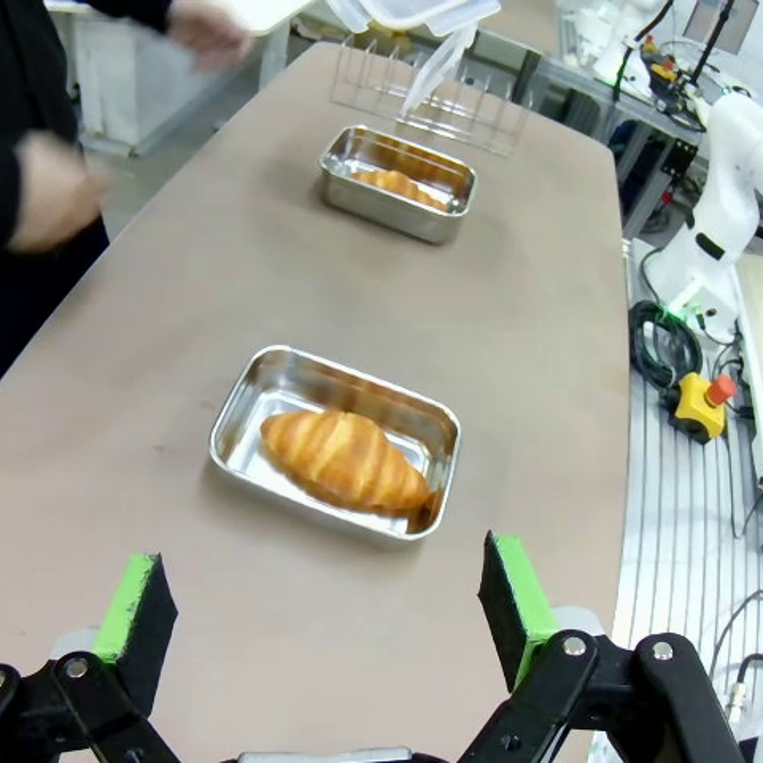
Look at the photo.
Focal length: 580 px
Operator: Report the longest visible dimension of the tray at [283, 380].
Robot: I'd say 0.193 m.
Operator: What's the minimum gripper opening that fits around the tray at [283, 380]?
Robot: Approximately 0.124 m.
Operator: Along the viewing direction, how far away is the tray at [283, 380]?
Robot: I'd say 0.505 m.
